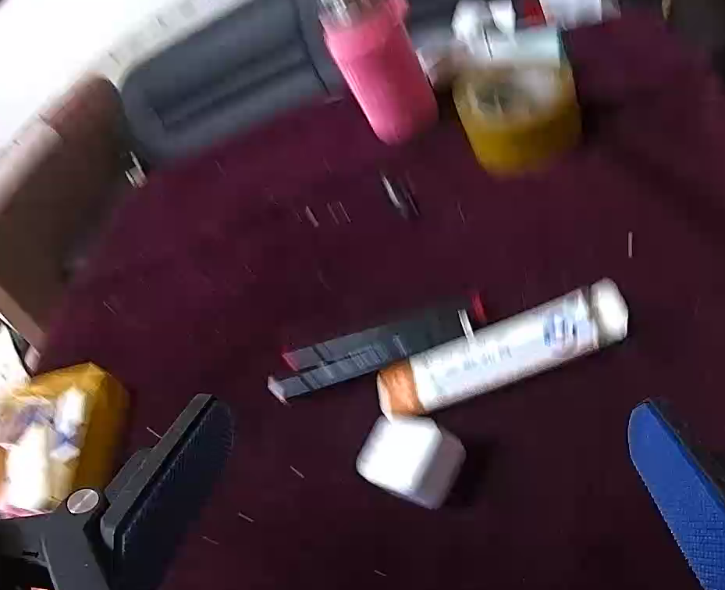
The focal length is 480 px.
depth of point 370,300
In centimeters, please. Answer in JSON. -> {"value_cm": 36.0}
quick q: point 518,260 under 20 cm from the cam? Answer in JSON. -> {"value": false}
Less than 80 cm from the camera: is that where point 147,428 is? Answer in JSON. -> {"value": true}
Does point 474,373 sit beyond the 46 cm mark from the camera? Answer in JSON. -> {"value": false}
